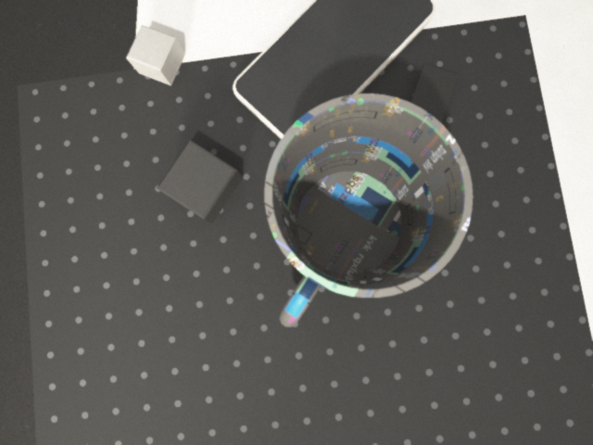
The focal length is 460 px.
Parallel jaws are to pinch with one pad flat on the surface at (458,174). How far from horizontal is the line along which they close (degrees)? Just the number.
2

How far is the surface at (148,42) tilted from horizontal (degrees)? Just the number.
0

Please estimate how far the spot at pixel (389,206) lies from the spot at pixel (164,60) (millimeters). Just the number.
184

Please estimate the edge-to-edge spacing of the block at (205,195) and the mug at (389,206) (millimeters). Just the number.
40

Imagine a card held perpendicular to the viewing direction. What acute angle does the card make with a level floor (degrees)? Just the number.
7

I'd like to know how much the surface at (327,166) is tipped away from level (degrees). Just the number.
82

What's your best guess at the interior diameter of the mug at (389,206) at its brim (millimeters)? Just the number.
87

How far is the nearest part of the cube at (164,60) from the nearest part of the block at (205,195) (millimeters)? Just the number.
54

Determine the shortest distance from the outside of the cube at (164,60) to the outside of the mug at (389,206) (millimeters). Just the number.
122

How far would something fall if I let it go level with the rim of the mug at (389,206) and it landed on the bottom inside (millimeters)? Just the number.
108

